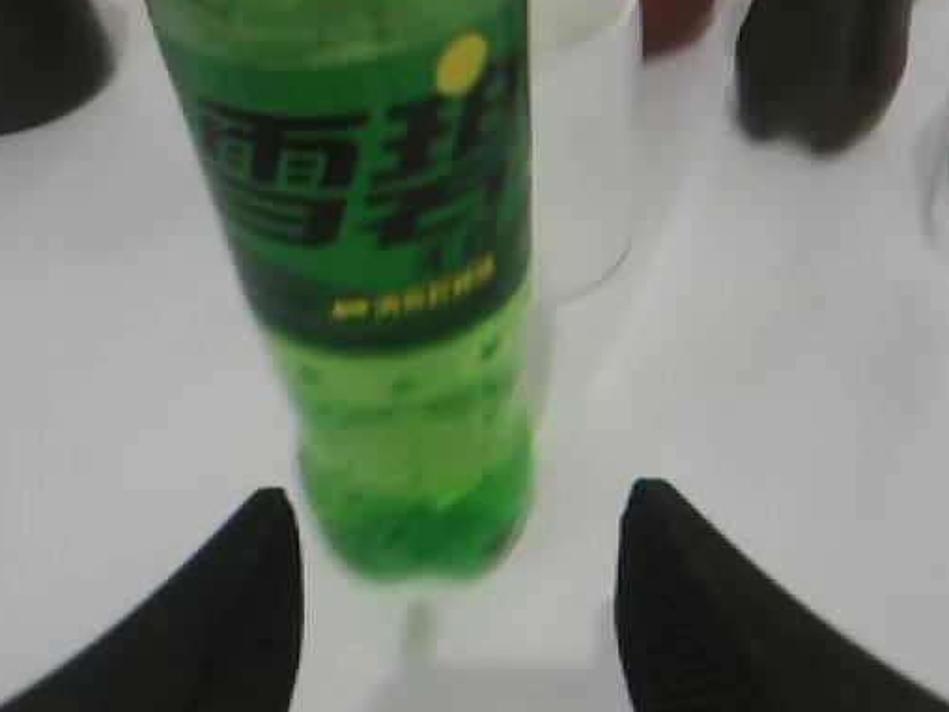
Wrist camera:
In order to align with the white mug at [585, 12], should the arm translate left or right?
right

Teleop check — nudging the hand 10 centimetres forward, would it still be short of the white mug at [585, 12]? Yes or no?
yes

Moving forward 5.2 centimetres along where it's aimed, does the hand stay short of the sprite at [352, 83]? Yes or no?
no

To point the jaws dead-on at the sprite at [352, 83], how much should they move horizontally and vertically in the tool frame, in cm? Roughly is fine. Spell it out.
one centimetre left, six centimetres up

